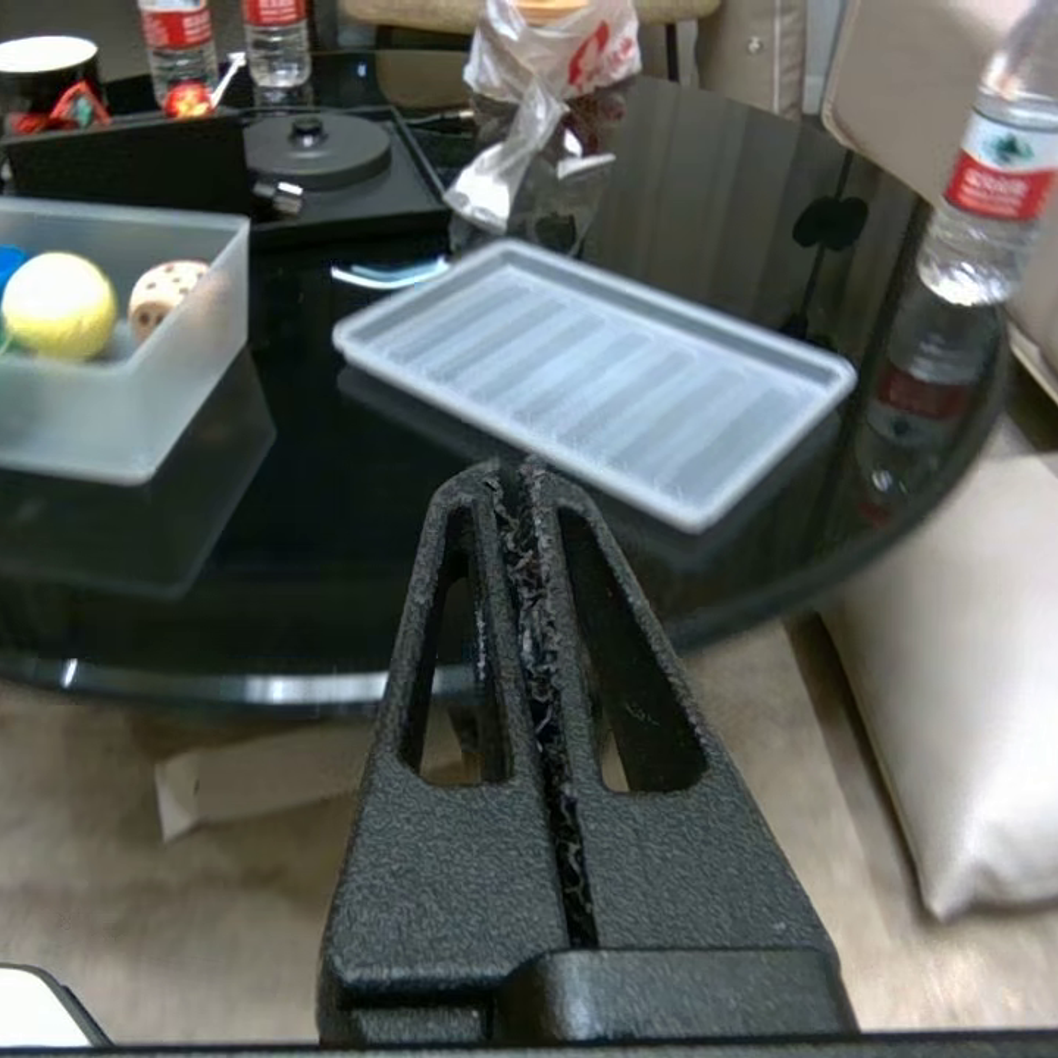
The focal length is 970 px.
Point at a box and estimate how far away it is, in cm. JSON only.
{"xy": [110, 409], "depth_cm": 45.9}
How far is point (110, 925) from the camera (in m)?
0.745
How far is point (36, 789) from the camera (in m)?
0.837
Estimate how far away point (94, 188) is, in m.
0.655
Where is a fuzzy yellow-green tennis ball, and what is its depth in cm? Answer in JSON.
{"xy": [58, 296], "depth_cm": 54.4}
